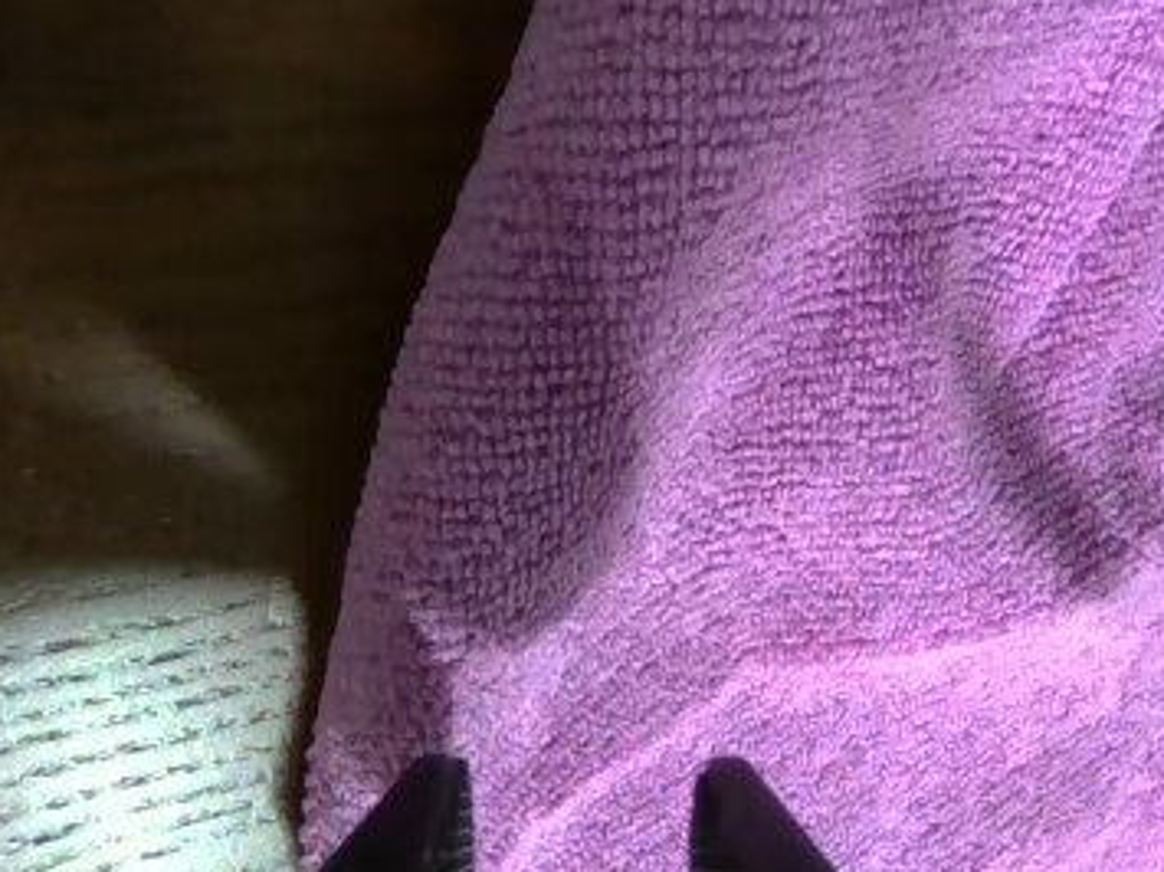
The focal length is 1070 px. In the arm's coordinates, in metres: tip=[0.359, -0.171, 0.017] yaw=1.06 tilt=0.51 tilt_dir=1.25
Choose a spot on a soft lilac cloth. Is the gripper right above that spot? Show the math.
Soft lilac cloth: at (945, 483)
Spot straight below the gripper: (485, 711)
Offset right in the image ≈ 0.061 m
Offset up in the image ≈ 0.014 m
Image right, in the arm's axes = (cos(yaw), sin(yaw)) = (cos(1.06), sin(1.06)) = (0.489, 0.872)
Image up, in the arm's axes = (-sin(yaw), cos(yaw)) = (-0.872, 0.489)
Move = offset right × image right + offset up × image up = 0.061 × (0.489, 0.872) + 0.014 × (-0.872, 0.489) = (0.018, 0.060) m
New position = tip + move = (0.359, -0.171) + (0.018, 0.060) = (0.377, -0.111) m
Length of the move = √(0.018² + 0.060²) = 0.063 m
Lined up (within 0.02 m)? 0.063 ≥ 0.02, so no
